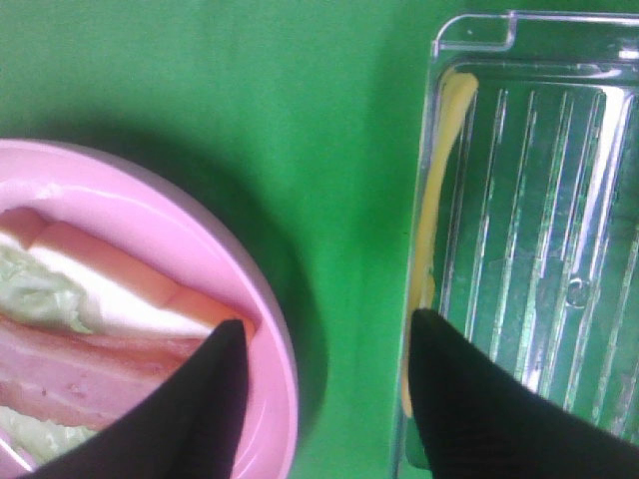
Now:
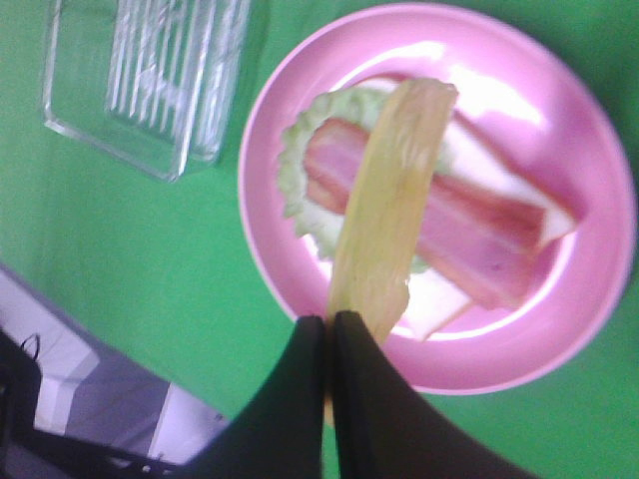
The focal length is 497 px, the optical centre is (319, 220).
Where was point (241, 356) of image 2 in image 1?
out of view
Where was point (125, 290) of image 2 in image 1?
out of view
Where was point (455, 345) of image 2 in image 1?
out of view
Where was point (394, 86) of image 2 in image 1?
[4, 240]
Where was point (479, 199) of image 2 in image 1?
[137, 348]
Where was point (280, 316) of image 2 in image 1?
out of view
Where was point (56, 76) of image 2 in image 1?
out of view
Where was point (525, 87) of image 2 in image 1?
[147, 208]
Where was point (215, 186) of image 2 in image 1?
out of view
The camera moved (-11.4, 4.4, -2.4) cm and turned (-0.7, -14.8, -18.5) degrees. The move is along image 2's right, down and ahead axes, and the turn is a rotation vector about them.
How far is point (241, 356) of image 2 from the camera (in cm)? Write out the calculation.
Match in image 1: out of view, so can't triangulate
Depth by eye: about 38.2 cm
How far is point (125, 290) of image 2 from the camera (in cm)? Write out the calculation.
Match in image 1: out of view, so can't triangulate
Depth by eye: about 43.3 cm
